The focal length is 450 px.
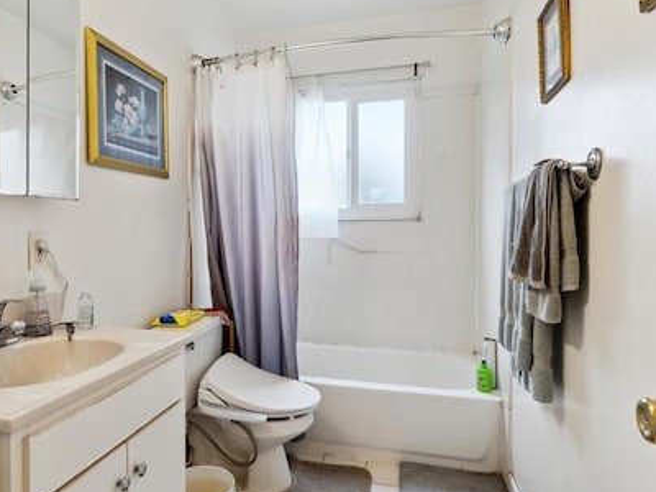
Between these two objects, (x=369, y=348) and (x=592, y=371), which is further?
(x=369, y=348)

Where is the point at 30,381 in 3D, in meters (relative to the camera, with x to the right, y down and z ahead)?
(-0.82, 0.37, 1.14)

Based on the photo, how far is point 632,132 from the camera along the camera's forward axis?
3.25 feet

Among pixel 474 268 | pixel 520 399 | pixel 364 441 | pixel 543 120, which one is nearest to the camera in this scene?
pixel 543 120

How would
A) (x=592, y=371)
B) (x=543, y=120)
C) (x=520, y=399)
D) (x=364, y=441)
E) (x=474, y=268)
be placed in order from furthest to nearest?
(x=474, y=268) → (x=364, y=441) → (x=520, y=399) → (x=543, y=120) → (x=592, y=371)

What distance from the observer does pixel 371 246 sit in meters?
2.94

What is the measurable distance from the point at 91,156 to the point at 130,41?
56cm

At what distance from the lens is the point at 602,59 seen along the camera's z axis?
113 cm

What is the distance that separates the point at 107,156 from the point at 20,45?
1.47 ft

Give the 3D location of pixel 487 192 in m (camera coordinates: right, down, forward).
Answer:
(0.85, -0.30, 2.57)

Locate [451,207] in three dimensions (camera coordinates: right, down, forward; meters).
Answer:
(0.74, -0.24, 2.87)

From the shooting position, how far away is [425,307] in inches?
115

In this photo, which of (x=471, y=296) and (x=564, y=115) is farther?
(x=471, y=296)

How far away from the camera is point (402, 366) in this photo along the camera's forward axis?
2.90 m

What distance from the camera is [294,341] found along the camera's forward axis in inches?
86.9

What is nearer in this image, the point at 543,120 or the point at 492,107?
the point at 543,120

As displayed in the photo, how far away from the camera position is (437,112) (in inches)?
112

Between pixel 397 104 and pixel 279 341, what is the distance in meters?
1.69

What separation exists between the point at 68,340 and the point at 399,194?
217 cm

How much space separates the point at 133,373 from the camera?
1.05 m

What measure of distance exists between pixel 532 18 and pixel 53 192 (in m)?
1.75

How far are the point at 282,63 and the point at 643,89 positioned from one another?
61.6 inches

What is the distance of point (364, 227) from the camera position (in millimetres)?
2948
